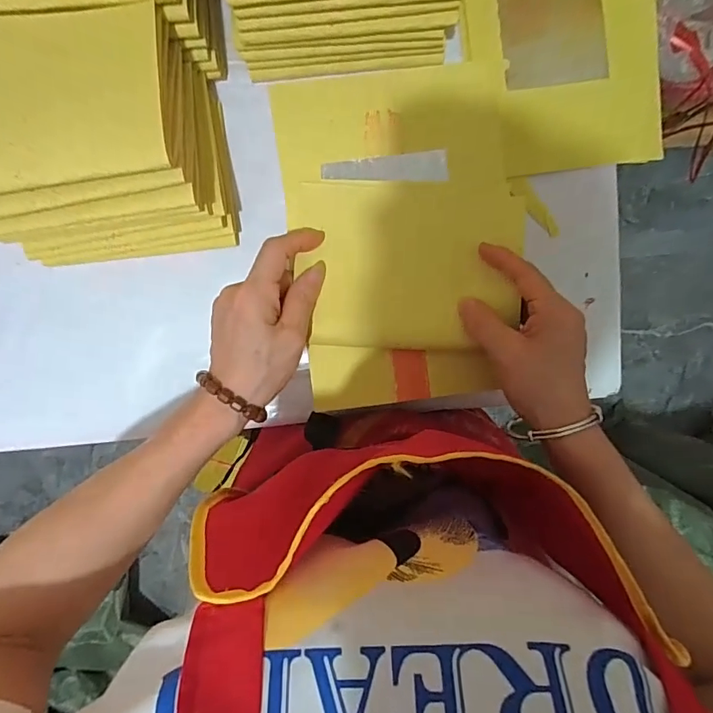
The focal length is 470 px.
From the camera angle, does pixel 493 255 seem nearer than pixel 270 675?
No

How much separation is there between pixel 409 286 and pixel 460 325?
1.77 inches

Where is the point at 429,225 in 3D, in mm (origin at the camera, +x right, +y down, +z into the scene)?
(51, -91, 326)

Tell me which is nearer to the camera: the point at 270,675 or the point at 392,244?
the point at 270,675

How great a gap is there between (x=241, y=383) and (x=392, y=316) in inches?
4.47

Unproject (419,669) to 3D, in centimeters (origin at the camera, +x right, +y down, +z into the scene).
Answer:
(2.1, 10.2, 15.2)

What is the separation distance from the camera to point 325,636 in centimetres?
15.9

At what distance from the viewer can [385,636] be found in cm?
15.8

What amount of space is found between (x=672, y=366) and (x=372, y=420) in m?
1.339

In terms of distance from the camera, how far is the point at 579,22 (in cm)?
39.9

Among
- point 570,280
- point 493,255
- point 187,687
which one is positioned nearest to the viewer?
point 187,687

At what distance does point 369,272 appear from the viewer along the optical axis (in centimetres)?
32.7

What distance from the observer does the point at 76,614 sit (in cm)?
27.7

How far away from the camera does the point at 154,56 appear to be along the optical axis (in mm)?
289

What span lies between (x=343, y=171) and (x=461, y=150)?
8.6 cm

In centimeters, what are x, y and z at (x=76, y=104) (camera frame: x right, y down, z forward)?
(-17.4, -15.7, 28.9)

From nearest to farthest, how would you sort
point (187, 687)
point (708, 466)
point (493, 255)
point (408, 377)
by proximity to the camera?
1. point (187, 687)
2. point (493, 255)
3. point (408, 377)
4. point (708, 466)

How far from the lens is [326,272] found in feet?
1.077

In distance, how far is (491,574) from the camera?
0.179m

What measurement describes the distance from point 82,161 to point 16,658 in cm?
28.8

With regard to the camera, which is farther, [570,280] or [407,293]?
[570,280]

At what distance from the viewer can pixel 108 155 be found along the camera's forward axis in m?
0.291

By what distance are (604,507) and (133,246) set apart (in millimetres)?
391
